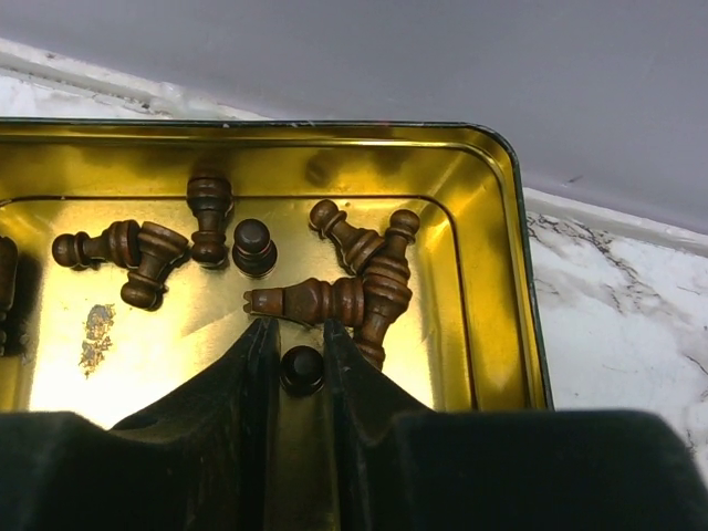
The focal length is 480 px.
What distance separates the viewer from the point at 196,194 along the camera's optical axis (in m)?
0.158

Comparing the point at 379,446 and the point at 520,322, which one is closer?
the point at 379,446

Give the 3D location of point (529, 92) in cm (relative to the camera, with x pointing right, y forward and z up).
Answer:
(5.7, 16.1, 5.7)

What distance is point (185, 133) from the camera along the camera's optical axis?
13.3 cm

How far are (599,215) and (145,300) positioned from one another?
0.579ft

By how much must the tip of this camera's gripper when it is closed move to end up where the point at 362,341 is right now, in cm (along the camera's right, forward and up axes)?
(1.9, 0.7, -0.4)

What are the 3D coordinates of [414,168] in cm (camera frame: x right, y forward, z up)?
(2.0, 16.1, 3.2)

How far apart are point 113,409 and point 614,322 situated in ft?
0.598

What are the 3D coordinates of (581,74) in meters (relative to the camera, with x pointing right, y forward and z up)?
(0.068, 0.150, 0.058)

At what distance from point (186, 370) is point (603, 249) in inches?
6.46

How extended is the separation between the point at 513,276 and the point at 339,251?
0.063 m

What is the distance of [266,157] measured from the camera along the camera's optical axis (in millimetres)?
152

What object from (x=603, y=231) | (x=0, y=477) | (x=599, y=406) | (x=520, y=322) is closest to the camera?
(x=0, y=477)

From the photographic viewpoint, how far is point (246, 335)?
0.122m

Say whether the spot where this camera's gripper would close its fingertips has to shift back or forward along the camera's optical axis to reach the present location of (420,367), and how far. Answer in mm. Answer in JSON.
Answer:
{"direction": "forward", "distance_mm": 20}

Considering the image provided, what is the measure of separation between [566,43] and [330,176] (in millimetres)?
80

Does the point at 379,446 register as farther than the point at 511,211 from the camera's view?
No

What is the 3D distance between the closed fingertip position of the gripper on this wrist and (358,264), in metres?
0.030

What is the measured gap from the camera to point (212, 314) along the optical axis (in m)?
0.162

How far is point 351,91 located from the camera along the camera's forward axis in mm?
179

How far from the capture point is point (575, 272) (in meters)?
0.191

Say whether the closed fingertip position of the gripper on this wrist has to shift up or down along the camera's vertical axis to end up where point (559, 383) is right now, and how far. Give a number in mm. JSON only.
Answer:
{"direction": "down", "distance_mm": 23}

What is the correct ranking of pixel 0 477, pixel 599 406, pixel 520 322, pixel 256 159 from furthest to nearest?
pixel 599 406 > pixel 256 159 > pixel 520 322 > pixel 0 477

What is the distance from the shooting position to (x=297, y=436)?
6.11 inches

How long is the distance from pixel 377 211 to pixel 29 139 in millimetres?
112

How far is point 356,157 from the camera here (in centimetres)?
15.5

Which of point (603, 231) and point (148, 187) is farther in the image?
point (603, 231)
